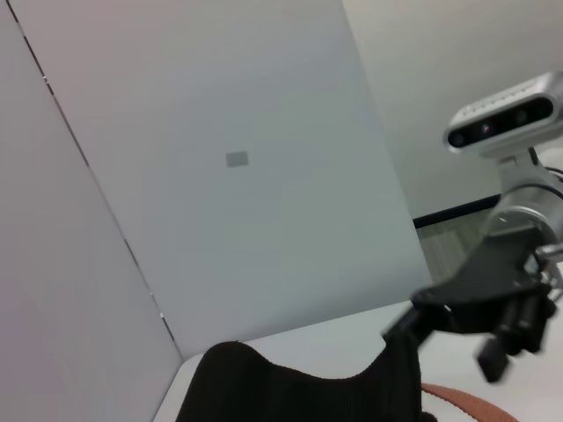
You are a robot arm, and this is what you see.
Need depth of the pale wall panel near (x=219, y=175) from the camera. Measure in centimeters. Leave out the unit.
75.3
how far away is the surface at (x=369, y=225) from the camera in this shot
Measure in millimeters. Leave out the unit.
768
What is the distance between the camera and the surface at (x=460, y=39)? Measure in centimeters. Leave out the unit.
194.6
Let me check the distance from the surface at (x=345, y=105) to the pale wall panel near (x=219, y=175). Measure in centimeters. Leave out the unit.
19.8
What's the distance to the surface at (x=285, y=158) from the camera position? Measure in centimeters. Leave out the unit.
74.2
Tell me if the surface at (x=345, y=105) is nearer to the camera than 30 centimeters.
No
